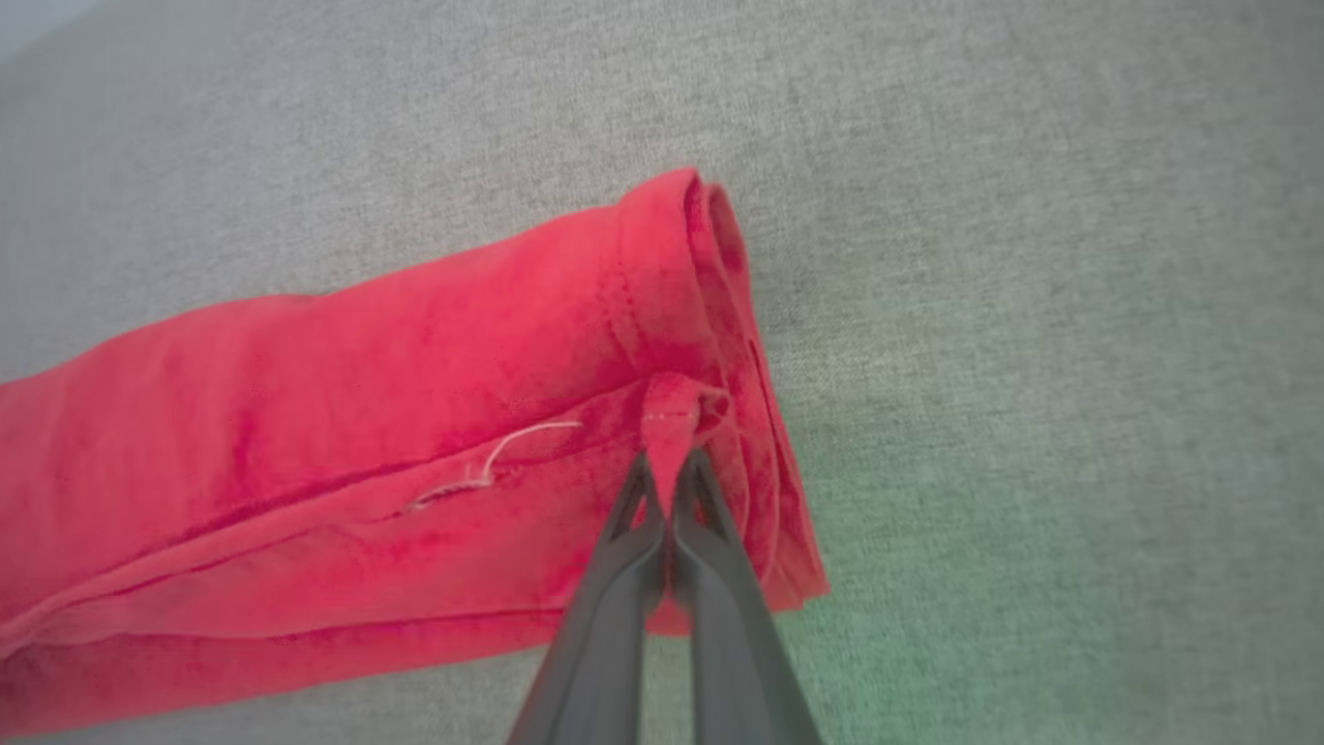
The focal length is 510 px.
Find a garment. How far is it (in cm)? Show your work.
Pixel: (311, 413)
Edges: (352, 287), (415, 667)
Apparent size = √((415 - 352)² + (667 - 287)²) = 385 px
True size ≈ 9.5 cm
Depth = focal length · true size / apparent size = 510 · 9.5 / 385 = 12.6 cm
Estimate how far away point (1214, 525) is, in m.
0.095
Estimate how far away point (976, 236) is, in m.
0.113
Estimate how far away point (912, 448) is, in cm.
11.0
